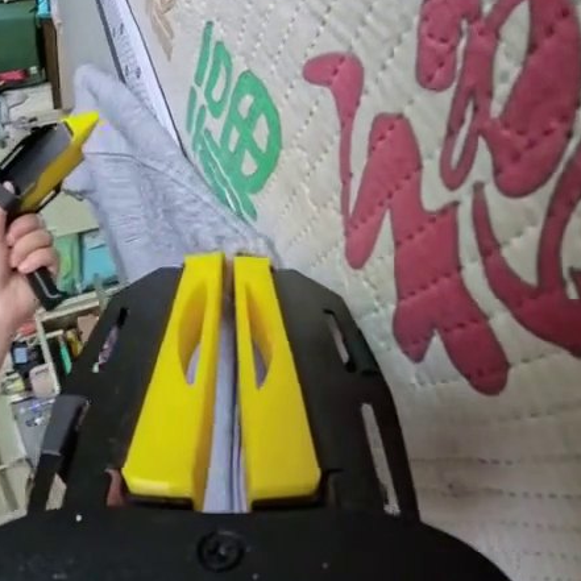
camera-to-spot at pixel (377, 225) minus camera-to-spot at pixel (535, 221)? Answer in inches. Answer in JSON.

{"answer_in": 2.1}

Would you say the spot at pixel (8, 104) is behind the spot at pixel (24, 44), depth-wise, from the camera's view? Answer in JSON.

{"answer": true}

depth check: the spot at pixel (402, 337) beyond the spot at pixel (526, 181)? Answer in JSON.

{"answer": true}

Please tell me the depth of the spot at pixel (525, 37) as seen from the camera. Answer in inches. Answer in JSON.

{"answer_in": 2.6}

